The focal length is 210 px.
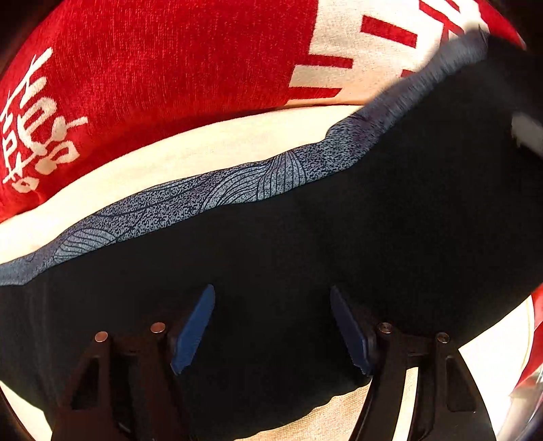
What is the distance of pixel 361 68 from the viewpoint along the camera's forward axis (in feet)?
0.448

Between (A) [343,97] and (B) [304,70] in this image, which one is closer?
(B) [304,70]

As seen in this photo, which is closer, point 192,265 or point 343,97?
point 192,265

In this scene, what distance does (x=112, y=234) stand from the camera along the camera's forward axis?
11.6cm

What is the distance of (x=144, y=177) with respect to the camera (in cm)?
15.2

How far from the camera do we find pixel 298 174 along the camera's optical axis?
15.1 cm

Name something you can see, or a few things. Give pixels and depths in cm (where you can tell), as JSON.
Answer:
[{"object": "pants", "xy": [305, 271], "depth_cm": 13.4}, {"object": "cream blanket", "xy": [170, 159], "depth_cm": 15.8}, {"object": "red cushion", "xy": [153, 68]}]

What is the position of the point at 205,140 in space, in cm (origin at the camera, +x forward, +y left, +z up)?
(16.4, 5.9, 7.8)

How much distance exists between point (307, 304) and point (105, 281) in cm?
14.4

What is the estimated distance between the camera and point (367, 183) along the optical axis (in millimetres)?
135

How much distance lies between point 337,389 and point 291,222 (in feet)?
0.385

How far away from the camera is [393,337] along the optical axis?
0.224 feet

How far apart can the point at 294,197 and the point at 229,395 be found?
0.466ft

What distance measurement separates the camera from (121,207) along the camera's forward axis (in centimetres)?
12.0

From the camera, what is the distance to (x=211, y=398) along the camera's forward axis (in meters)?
0.093

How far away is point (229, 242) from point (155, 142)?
12.0cm

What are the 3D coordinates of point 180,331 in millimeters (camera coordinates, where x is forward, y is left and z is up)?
(71, 37, -40)

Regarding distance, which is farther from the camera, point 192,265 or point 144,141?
point 144,141
